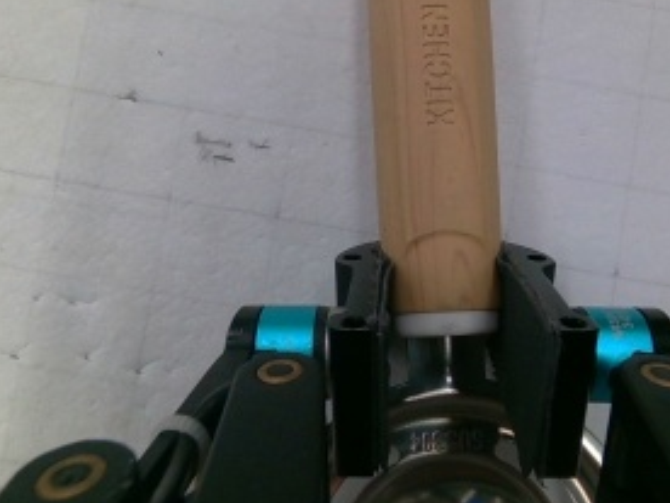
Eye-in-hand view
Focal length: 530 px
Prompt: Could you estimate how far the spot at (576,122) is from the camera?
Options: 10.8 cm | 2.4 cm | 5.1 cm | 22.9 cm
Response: 10.8 cm

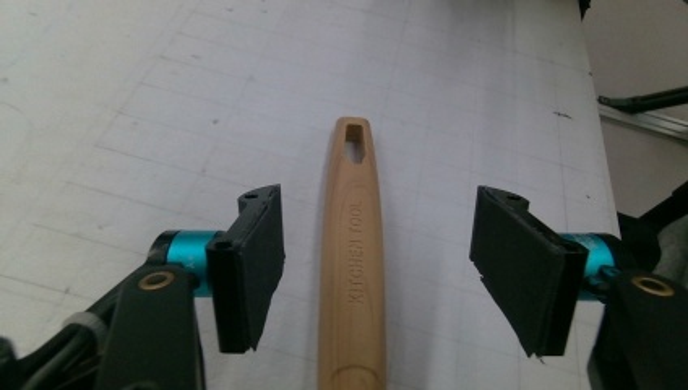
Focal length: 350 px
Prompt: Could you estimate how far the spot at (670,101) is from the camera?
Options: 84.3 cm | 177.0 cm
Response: 84.3 cm

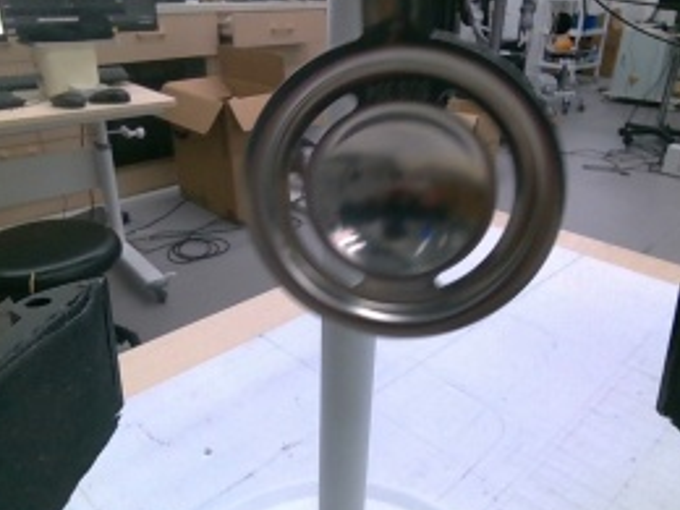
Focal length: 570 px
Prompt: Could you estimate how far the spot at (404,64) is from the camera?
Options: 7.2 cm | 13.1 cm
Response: 13.1 cm

